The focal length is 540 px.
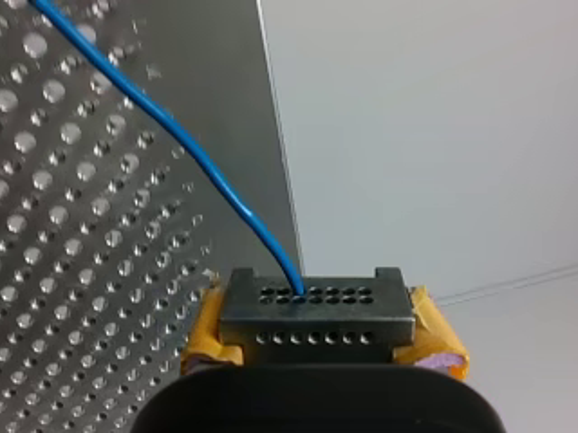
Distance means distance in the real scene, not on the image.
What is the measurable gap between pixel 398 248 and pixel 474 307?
25.5cm

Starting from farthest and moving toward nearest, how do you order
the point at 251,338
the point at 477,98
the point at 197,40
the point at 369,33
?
the point at 477,98
the point at 369,33
the point at 197,40
the point at 251,338

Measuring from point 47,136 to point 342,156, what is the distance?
2.624 feet

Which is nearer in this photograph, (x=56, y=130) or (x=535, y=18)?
(x=56, y=130)

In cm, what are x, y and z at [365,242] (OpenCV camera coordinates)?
(16.2, 5.5, 114.0)

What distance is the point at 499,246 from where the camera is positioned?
121.8 cm

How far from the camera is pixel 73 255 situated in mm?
281

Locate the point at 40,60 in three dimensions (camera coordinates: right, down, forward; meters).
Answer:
(-0.102, -0.064, 0.230)

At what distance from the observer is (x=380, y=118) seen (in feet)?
3.244

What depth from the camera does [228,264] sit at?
30.2 cm

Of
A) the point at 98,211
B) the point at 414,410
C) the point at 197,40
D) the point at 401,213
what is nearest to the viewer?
the point at 414,410

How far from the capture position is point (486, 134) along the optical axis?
3.449 ft

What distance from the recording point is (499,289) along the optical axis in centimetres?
128.4

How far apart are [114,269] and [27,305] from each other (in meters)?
0.050

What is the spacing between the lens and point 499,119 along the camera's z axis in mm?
1040

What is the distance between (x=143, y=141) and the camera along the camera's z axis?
0.257m

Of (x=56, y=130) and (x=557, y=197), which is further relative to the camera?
(x=557, y=197)

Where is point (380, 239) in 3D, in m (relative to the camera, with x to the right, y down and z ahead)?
(0.193, 0.048, 1.144)

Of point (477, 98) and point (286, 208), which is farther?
point (477, 98)

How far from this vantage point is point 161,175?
0.267 meters

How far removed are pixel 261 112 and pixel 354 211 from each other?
2.778ft

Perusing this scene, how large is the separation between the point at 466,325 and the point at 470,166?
368 mm

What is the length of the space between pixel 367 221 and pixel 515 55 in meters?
0.410
